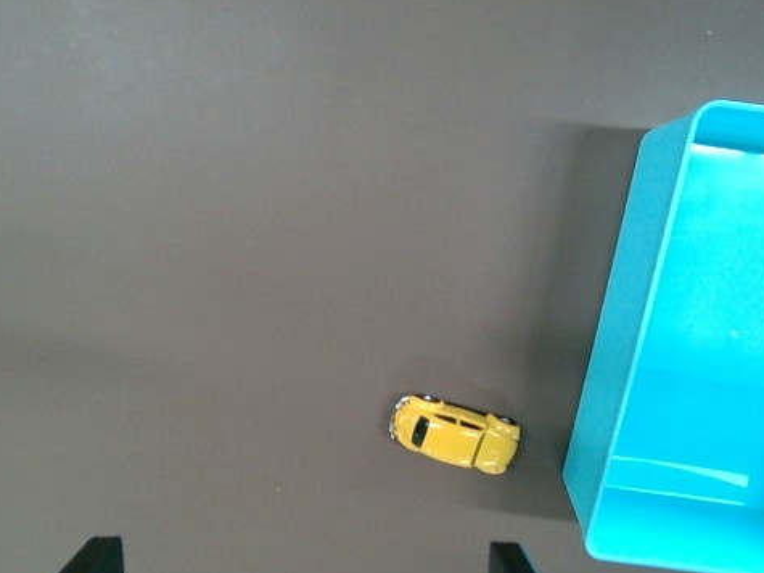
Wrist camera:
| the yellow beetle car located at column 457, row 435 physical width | 50 mm |
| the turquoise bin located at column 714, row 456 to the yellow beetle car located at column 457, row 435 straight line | 230 mm |
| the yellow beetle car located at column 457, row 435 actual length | 108 mm |
